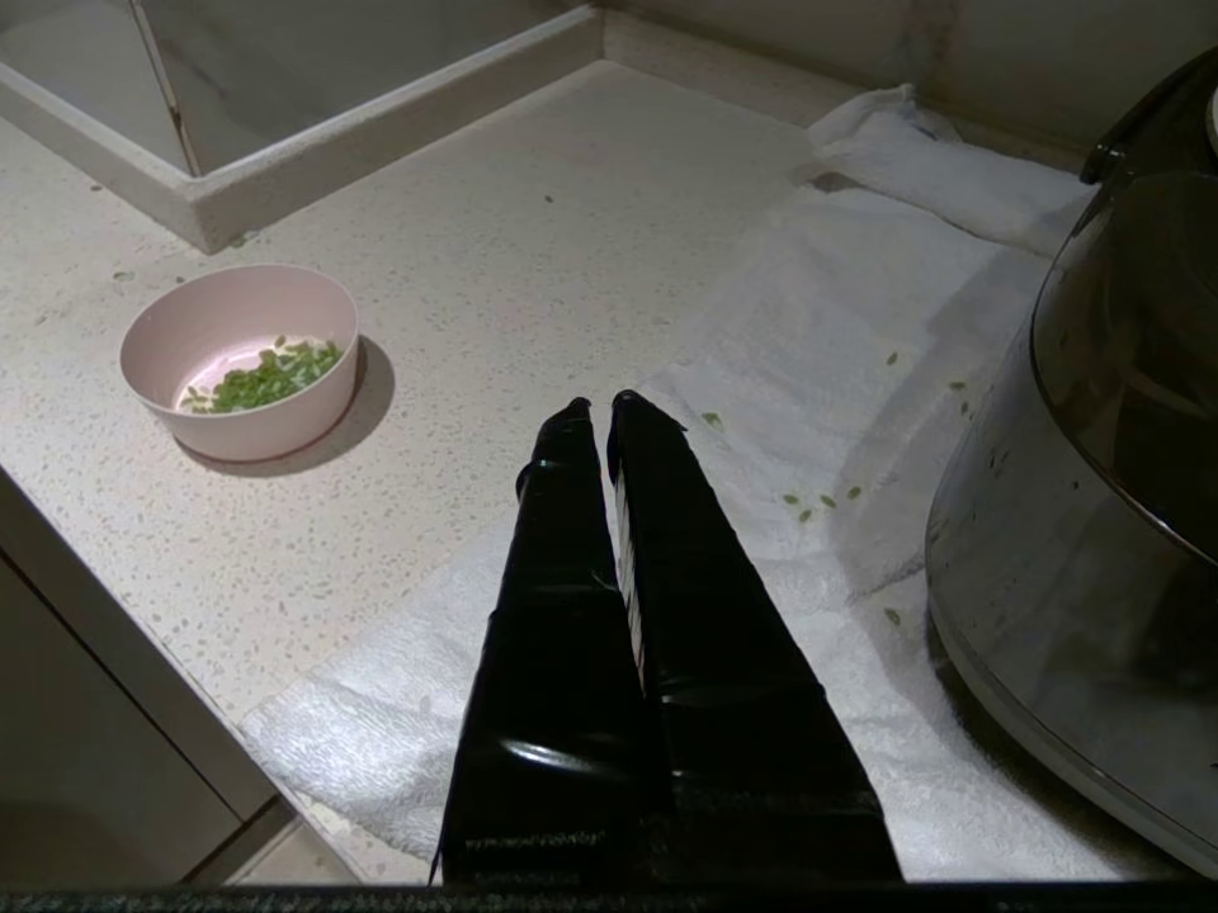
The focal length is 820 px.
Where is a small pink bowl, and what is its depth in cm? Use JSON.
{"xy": [199, 334], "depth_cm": 45.3}
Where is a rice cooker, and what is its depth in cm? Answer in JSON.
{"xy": [1141, 537], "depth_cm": 19.2}
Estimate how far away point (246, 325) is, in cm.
46.5
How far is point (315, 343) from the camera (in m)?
0.47
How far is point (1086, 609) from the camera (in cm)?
21.5
